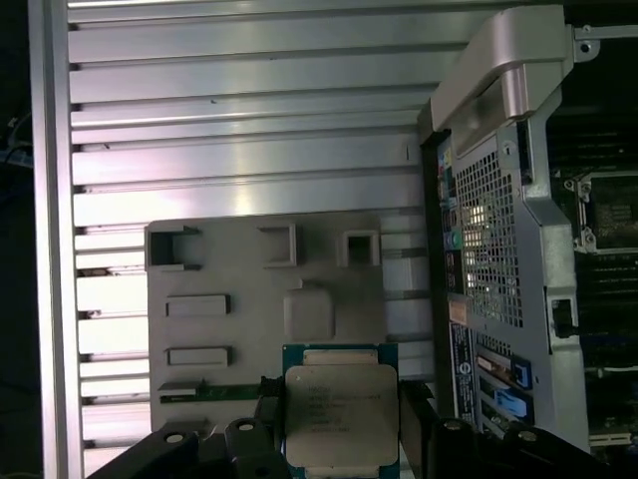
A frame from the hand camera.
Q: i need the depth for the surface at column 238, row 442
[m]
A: 0.097
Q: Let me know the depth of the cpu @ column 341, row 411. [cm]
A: 14.4
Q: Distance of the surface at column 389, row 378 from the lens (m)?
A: 0.145
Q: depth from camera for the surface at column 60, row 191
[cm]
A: 37.1
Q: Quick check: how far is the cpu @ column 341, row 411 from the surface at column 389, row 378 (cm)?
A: 2.1
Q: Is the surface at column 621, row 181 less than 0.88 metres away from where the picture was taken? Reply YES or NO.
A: YES
